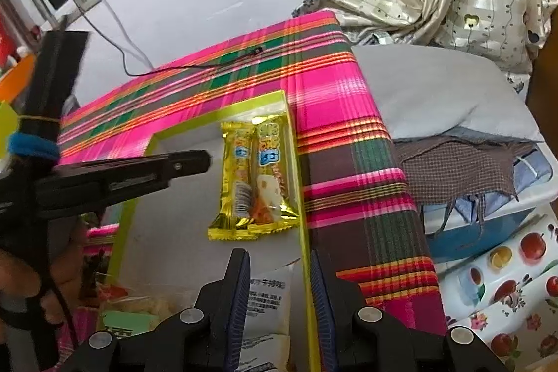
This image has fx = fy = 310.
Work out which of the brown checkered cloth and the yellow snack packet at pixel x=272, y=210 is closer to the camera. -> yellow snack packet
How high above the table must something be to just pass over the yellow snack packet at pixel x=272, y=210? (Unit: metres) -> 0.027
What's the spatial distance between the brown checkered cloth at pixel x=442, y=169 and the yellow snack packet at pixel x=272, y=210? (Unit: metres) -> 0.408
